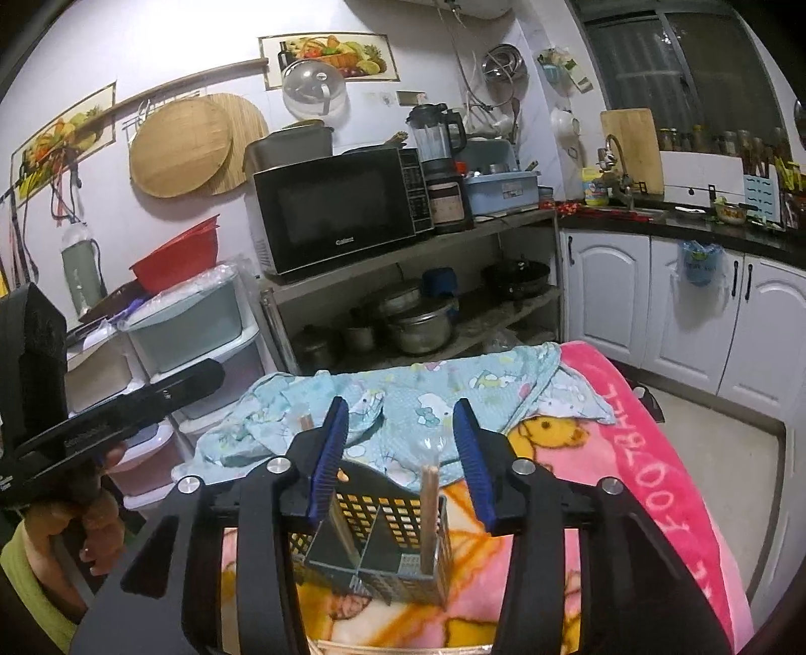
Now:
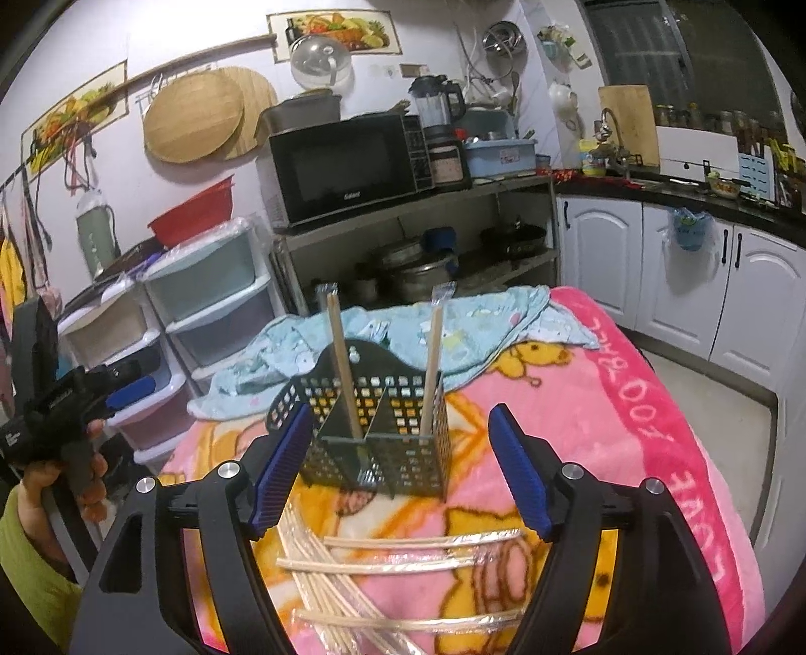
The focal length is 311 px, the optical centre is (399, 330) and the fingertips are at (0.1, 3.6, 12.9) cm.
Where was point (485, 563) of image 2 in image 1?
out of view
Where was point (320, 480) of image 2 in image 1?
[311, 580]
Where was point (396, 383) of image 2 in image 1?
[391, 503]
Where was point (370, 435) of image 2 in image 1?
[362, 568]
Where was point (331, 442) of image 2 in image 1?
[319, 565]
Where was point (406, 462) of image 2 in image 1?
[402, 587]
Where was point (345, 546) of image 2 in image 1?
[339, 650]
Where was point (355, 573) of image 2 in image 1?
out of view
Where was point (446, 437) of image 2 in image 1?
[447, 540]
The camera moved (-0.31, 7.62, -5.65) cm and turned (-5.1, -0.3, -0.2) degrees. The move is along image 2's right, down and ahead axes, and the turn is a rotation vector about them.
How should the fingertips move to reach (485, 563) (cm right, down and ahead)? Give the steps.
In image 1: out of view, so can't triangulate
Depth ~ 21.5 cm
Right of the camera ~ 7.8 cm
Down from the camera ~ 21.1 cm
Offset = (right, down, depth) - fingertips = (7.8, 21.1, 21.5) - (0.1, 3.6, 12.9) = (7.7, 17.5, 8.6) cm
If I closed now, would that point be between the fingertips? no
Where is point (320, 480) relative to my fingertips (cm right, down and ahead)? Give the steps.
In image 1: (311, 580)
Lens distortion: too large to triangulate
Depth ~ 32.7 cm
Right of the camera ~ -9.4 cm
Down from the camera ~ 17.6 cm
Offset = (right, down, depth) - fingertips = (-9.4, 17.6, 32.7) - (0.1, 3.6, 12.9) = (-9.5, 14.0, 19.8) cm
If I closed now, would that point be between the fingertips? no
